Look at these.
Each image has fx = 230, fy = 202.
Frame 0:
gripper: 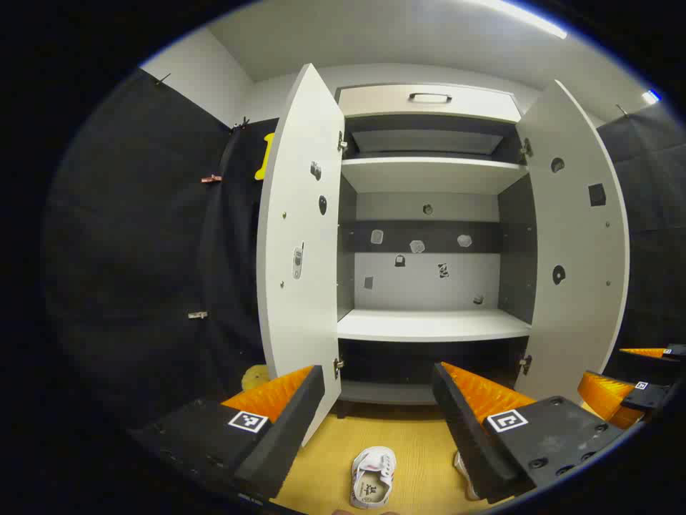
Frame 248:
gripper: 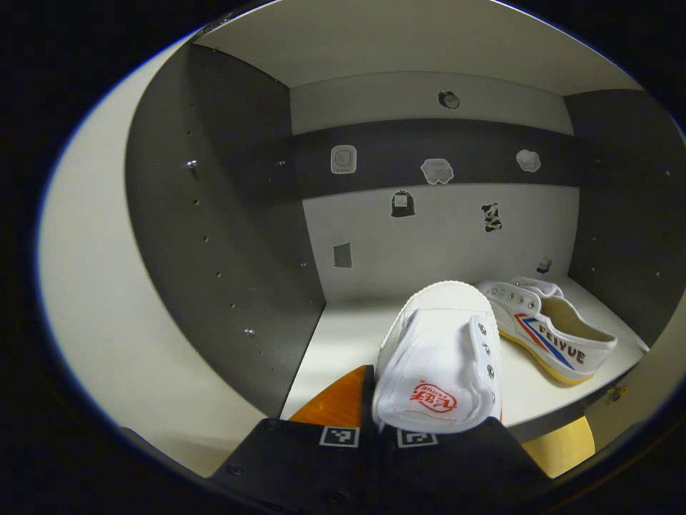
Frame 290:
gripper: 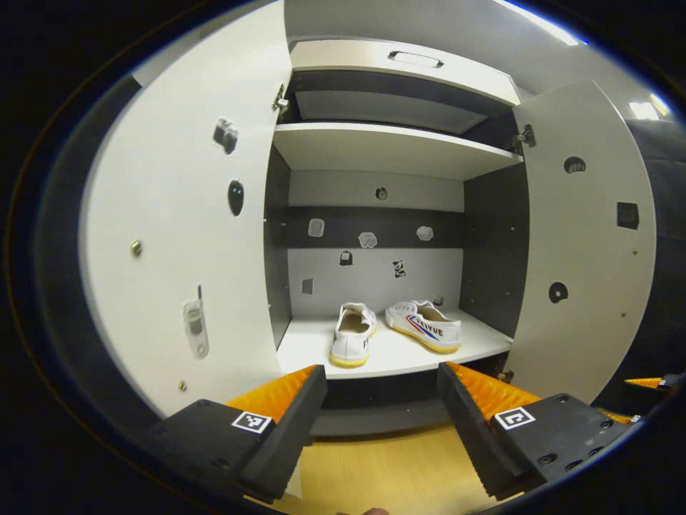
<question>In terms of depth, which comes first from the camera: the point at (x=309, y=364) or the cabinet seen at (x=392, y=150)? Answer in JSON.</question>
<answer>{"estimate": "point at (x=309, y=364)"}</answer>
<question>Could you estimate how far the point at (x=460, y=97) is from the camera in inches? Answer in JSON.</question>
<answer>{"estimate_in": 12.3}</answer>
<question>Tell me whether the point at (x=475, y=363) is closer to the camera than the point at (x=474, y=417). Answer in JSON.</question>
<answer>{"estimate": false}</answer>
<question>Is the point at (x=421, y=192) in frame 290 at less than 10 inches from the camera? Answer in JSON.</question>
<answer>{"estimate": false}</answer>
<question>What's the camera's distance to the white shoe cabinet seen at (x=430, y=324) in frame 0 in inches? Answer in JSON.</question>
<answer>{"estimate_in": 19.3}</answer>
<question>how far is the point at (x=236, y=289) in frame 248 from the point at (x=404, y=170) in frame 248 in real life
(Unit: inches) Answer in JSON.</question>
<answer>{"estimate_in": 10.6}</answer>
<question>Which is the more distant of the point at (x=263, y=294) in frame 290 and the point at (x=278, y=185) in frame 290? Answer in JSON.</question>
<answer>{"estimate": "point at (x=278, y=185) in frame 290"}</answer>
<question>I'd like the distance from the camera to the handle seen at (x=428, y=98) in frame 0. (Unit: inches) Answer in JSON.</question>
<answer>{"estimate_in": 16.5}</answer>
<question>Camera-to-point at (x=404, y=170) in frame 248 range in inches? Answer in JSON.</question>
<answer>{"estimate_in": 11.5}</answer>
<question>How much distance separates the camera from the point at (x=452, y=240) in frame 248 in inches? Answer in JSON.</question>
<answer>{"estimate_in": 12.7}</answer>
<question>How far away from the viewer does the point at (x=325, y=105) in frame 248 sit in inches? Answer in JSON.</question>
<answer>{"estimate_in": 10.4}</answer>
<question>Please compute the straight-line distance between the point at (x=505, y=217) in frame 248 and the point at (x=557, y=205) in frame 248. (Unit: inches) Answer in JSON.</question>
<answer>{"estimate_in": 4.9}</answer>
